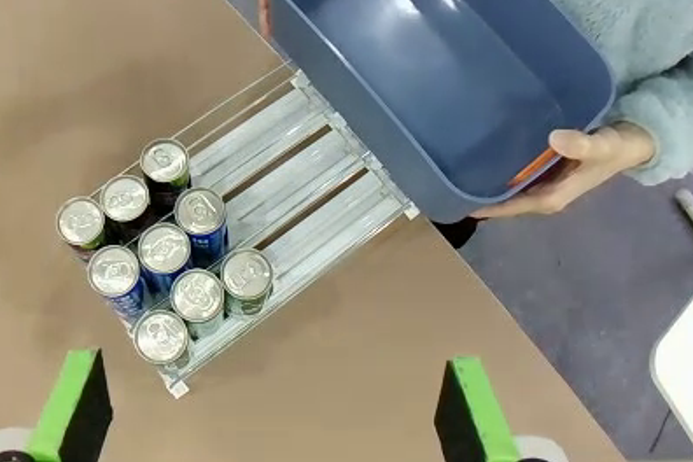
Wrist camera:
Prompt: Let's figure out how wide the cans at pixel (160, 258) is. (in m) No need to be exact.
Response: Something like 0.05 metres.

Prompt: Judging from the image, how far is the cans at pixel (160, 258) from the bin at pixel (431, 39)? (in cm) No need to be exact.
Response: That's roughly 35 centimetres.

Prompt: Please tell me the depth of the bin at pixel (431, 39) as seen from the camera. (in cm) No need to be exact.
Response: I'd say 63 centimetres.

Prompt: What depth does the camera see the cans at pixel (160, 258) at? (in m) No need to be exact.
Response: The camera is 0.61 metres from the cans at pixel (160, 258).

